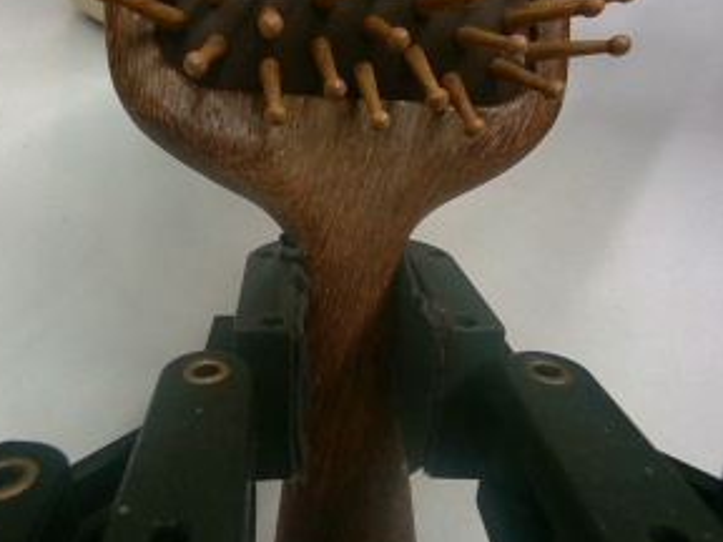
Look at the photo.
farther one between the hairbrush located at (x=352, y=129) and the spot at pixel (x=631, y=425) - The hairbrush located at (x=352, y=129)
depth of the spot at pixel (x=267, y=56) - 9 centimetres
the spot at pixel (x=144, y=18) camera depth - 8 centimetres
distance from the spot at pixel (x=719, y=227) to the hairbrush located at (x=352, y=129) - 21 centimetres
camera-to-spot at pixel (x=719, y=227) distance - 24 centimetres
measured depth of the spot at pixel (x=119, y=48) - 8 centimetres
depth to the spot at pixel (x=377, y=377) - 9 centimetres
